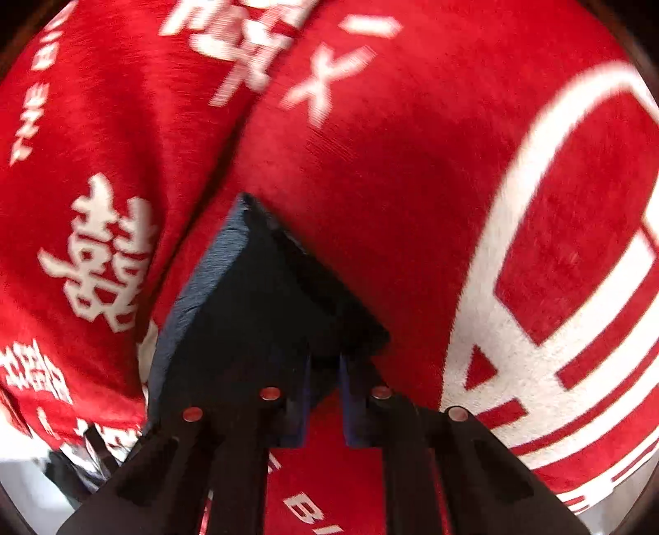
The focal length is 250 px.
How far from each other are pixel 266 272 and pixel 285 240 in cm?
2.4

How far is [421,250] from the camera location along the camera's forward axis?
0.113 metres

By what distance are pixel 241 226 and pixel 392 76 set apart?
150 mm

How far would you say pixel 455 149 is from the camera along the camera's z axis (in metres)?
0.094

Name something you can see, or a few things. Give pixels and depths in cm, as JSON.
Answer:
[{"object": "red blanket", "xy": [391, 164], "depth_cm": 11.8}, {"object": "pants", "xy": [263, 296], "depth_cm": 16.4}]

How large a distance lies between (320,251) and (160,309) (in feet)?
0.855

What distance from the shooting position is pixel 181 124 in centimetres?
17.3

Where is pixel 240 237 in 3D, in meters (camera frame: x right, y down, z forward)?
(-0.064, -0.031, 0.185)

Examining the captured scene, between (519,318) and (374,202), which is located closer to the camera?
(519,318)

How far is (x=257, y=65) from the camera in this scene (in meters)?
0.167

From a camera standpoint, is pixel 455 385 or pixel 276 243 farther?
pixel 276 243

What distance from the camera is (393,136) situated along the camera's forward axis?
0.376 feet

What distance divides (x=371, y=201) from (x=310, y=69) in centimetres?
12.6

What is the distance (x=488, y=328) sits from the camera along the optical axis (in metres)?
0.092

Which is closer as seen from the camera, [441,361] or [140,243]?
[441,361]

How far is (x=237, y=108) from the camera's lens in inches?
7.44

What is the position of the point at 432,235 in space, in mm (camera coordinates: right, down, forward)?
(49, -20, 108)

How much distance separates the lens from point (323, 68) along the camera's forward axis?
13.8 centimetres
